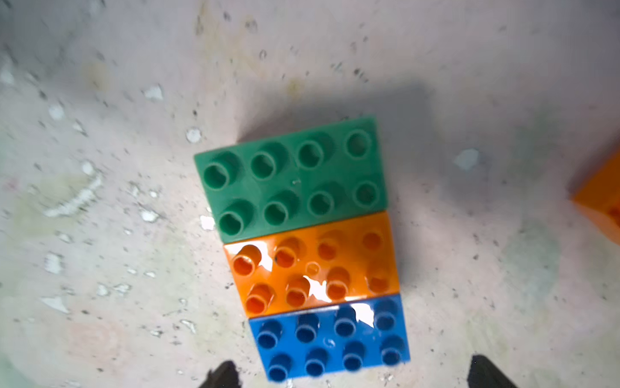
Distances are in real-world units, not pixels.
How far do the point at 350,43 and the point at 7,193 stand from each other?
0.185 metres

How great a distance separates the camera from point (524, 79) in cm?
11.4

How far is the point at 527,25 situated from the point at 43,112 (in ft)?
0.715

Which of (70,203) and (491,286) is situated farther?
(70,203)

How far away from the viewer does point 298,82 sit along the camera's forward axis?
130mm

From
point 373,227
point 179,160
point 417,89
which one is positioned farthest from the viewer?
point 179,160

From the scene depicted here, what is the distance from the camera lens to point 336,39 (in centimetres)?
12.4

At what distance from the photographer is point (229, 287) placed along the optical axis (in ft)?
0.529

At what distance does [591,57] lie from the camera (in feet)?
0.355

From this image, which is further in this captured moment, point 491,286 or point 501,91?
point 491,286

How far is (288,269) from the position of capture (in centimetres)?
11.0

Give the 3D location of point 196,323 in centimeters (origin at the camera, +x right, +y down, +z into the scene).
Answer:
(-6.3, 6.9, 17.1)

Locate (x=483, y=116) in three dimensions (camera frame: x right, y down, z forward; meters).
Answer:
(0.077, -0.032, 0.120)

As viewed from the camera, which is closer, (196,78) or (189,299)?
(196,78)

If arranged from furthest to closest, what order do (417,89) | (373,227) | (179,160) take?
(179,160)
(417,89)
(373,227)

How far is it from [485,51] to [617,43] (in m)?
0.054

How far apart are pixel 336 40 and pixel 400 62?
2.8 centimetres

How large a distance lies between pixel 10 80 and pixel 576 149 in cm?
25.9

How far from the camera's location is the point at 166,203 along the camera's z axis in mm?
155

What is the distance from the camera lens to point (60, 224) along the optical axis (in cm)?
16.7

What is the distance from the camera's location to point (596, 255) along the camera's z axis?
0.126 meters

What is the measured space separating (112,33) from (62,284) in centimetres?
12.8

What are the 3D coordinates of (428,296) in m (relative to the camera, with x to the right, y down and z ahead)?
(0.063, 0.051, 0.146)
